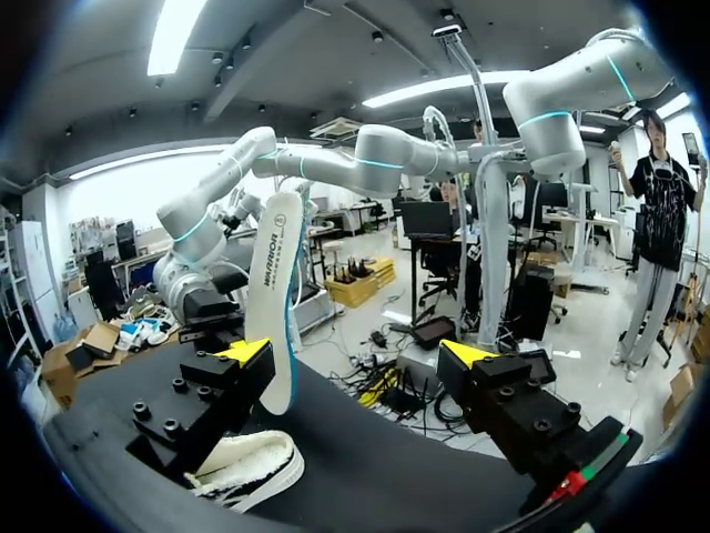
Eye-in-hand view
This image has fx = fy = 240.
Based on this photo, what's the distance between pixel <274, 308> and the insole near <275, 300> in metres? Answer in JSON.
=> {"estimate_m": 0.008}
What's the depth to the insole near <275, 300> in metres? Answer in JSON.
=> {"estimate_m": 0.205}
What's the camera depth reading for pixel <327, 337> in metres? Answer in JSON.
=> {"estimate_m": 1.846}
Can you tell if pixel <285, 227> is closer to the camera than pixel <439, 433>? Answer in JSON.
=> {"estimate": true}
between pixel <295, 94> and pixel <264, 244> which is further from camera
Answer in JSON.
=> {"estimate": "pixel <295, 94>"}
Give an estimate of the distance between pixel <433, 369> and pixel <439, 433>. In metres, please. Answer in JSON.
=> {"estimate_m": 0.314}
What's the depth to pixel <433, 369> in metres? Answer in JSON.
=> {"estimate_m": 0.950}
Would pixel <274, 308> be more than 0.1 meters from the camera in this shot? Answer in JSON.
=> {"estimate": true}
